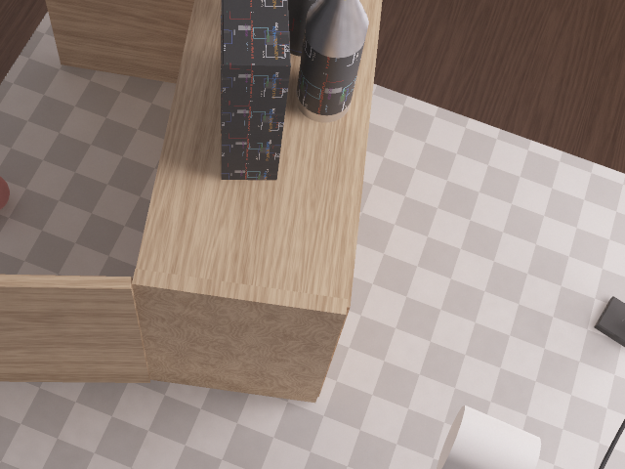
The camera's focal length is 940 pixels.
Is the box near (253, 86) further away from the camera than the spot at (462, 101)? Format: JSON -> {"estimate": false}
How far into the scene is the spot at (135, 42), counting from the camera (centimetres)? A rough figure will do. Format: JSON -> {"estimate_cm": 139}
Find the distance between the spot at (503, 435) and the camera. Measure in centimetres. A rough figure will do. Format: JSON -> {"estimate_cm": 95}
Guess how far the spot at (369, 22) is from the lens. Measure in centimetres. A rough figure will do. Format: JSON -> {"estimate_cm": 115}
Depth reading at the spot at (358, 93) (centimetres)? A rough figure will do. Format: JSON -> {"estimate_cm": 110}
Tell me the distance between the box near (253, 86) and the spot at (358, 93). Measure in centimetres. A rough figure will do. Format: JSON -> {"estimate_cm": 25}
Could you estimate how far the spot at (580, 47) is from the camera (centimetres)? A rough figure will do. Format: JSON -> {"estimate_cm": 276}
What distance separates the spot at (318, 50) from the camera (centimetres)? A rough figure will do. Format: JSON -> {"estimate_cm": 97}
